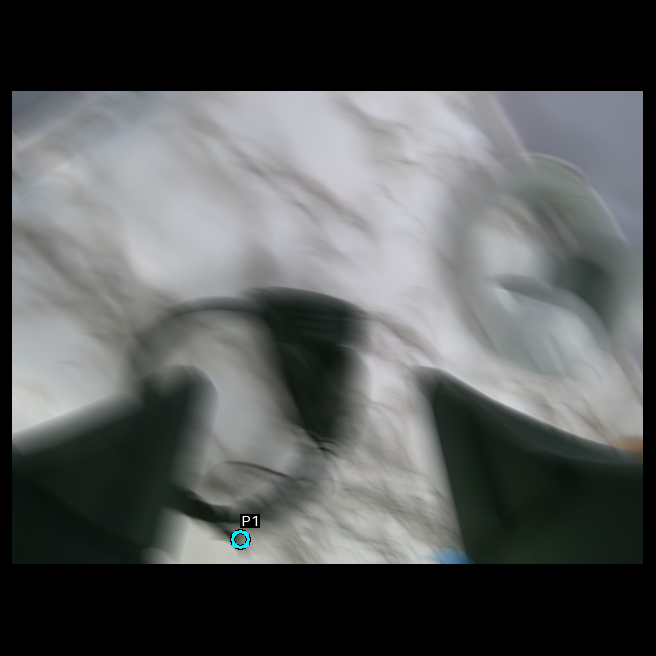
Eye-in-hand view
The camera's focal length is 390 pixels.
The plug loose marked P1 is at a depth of 311 millimeters.
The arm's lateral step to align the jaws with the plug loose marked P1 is 66 millimeters left.
